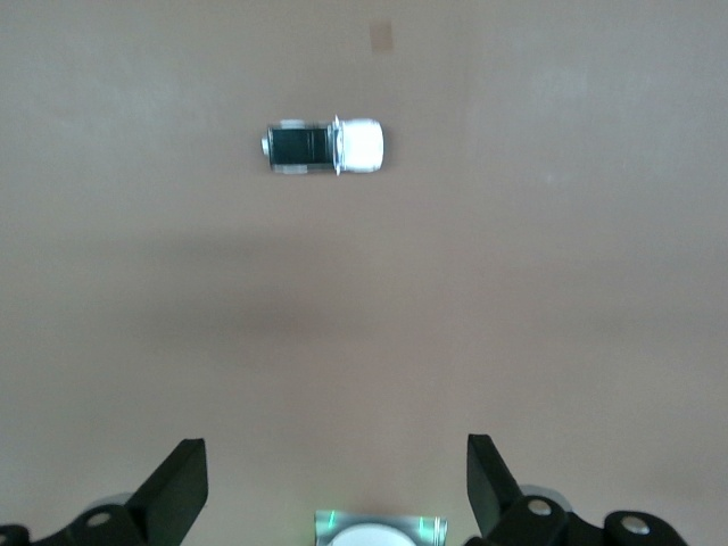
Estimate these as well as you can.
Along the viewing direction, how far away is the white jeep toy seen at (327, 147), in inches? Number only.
19.1
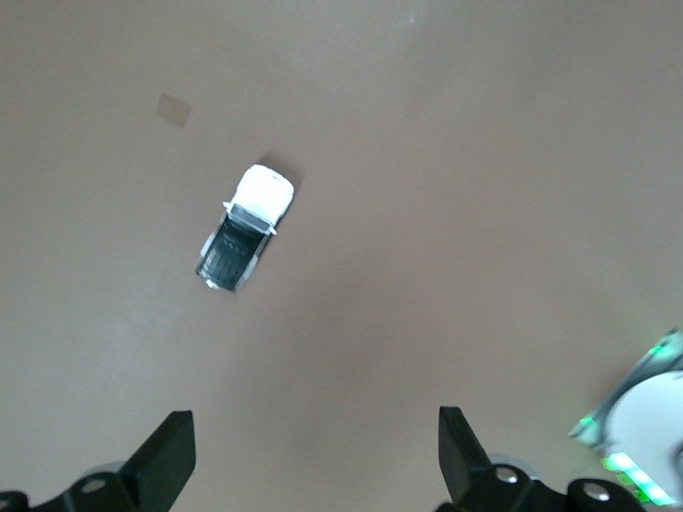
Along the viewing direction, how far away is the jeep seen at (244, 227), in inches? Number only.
16.1
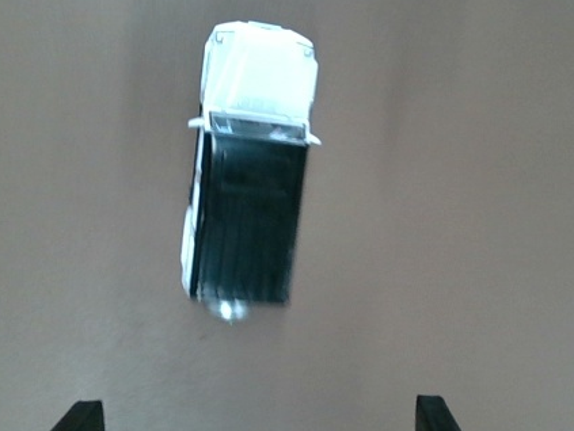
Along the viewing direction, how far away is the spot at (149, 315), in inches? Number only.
10.6
